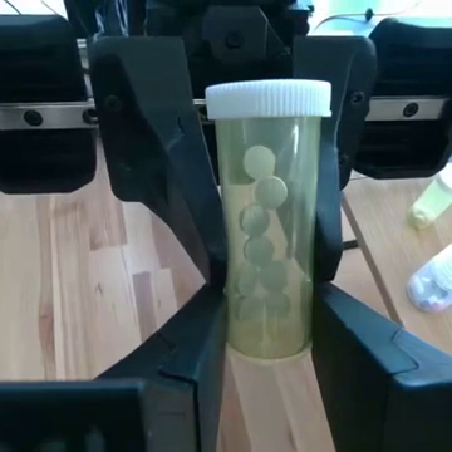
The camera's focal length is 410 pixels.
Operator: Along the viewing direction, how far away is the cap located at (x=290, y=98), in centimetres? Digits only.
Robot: 9
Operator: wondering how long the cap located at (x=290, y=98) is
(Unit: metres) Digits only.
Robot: 0.03
